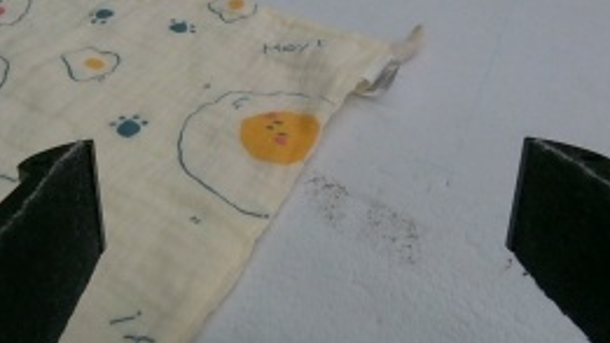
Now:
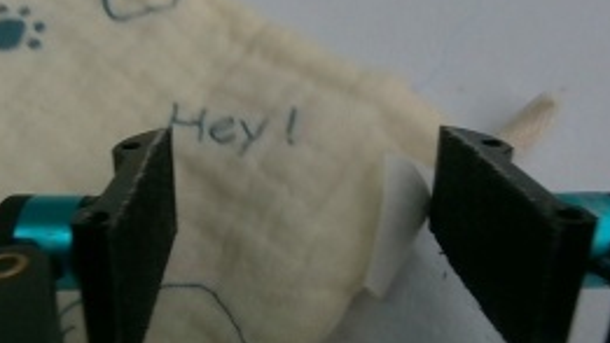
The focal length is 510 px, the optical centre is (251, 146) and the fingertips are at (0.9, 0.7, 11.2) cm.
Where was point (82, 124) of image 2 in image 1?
[224, 52]
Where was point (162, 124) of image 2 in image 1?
[260, 49]
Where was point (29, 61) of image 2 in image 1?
[192, 36]
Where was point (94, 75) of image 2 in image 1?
[224, 38]
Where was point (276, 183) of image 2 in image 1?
[317, 59]
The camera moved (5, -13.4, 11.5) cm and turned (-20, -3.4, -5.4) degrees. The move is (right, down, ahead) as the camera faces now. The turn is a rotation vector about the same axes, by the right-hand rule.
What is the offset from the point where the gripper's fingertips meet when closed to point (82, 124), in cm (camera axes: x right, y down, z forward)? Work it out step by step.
In image 1: (224, 52)
Lens distortion: small
Corrected for the turn = (224, 52) rotated by (20, 3.4, 5.4) degrees = (272, -154)
Disparity in y = -154 - 124 = -278 px
Pixels from centre = -154 - 146 = -300 px
Depth = (focal length * move down - pixels from centre * move ahead) / disparity = (510 * (-13.4) - (-300) * 11.5) / (-278) = (-6834 - (-3450)) / (-278) = -3384 / (-278) = 12.2 cm
Right of the camera = (x - centre x) * depth / focal length = (82 - 251) * 12.2 / 510 = -4.0 cm
Down from the camera = (y - centre y) * depth / focal length = (124 - 146) * 12.2 / 510 = -0.5 cm
From the fingertips = (right, down, depth) - fingertips = (-4.0, -0.5, 12.2) - (0.9, 0.7, 11.2) = (-4.9, -1.2, 1.0) cm
Is that point where the fingertips would close? maybe
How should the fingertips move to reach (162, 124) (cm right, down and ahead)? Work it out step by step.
In image 1: (260, 49)
Lens distortion: small
Corrected for the turn = (260, 49) rotated by (20, 3.4, 5.4) degrees = (314, -155)
Disparity in y = -155 - 124 = -279 px
Pixels from centre = -155 - 146 = -301 px
Depth = (focal length * move down - pixels from centre * move ahead) / disparity = (510 * (-13.4) - (-301) * 11.5) / (-279) = (-6834 - (-3461.5)) / (-279) = -3372.5 / (-279) = 12.1 cm
Right of the camera = (x - centre x) * depth / focal length = (162 - 251) * 12.1 / 510 = -2.1 cm
Down from the camera = (y - centre y) * depth / focal length = (124 - 146) * 12.1 / 510 = -0.5 cm
From the fingertips = (right, down, depth) - fingertips = (-2.1, -0.5, 12.1) - (0.9, 0.7, 11.2) = (-3.0, -1.2, 0.9) cm
Is that point where the fingertips would close? maybe
